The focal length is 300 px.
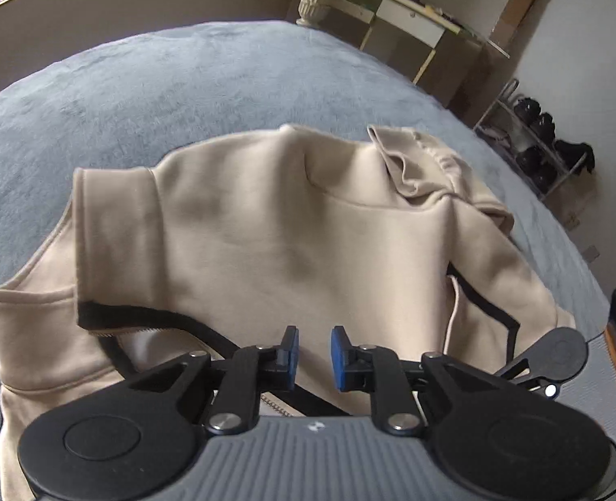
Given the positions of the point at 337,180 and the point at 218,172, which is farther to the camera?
the point at 337,180

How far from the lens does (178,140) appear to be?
10.07 inches

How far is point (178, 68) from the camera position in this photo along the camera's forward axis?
0.332m

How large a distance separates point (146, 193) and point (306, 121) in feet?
0.687

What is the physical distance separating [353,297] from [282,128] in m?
0.164

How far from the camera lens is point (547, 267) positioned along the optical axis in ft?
1.151

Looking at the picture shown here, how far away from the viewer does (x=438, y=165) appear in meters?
0.317

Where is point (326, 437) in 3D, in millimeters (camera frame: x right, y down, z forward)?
(4, 39, 55)

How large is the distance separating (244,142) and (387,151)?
139 mm

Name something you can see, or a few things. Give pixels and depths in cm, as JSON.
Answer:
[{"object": "grey blanket", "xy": [150, 86], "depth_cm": 29.6}]

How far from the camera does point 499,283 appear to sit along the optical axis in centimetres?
26.9

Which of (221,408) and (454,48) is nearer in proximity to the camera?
(221,408)

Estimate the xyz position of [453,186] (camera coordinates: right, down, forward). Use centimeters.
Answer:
(15.3, -6.9, 29.1)

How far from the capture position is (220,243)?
0.196m

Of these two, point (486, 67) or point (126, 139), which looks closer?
point (126, 139)

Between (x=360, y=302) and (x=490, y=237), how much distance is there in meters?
0.183

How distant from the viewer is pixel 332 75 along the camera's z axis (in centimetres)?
42.9

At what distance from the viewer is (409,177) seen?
0.899 ft
